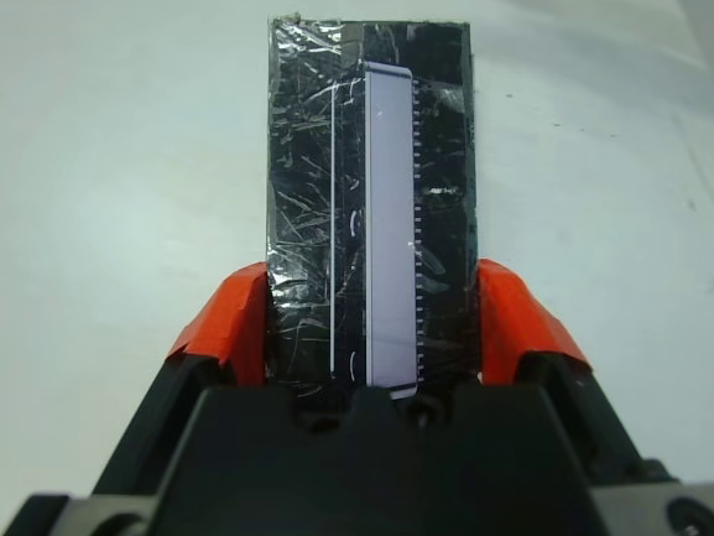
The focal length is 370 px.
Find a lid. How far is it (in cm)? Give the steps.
Position in the image: (369, 178)
Edge pixels: (268, 215), (474, 209)
Apparent size = √((474 − 268)² + (215 − 209)²) = 206 px
True size ≈ 6.5 cm
Distance from the camera = focal length × true size / apparent size = 370 × 6.5 / 206 = 11.7 cm
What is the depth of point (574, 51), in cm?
25.8
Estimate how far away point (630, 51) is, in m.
0.272
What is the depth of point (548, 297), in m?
0.165
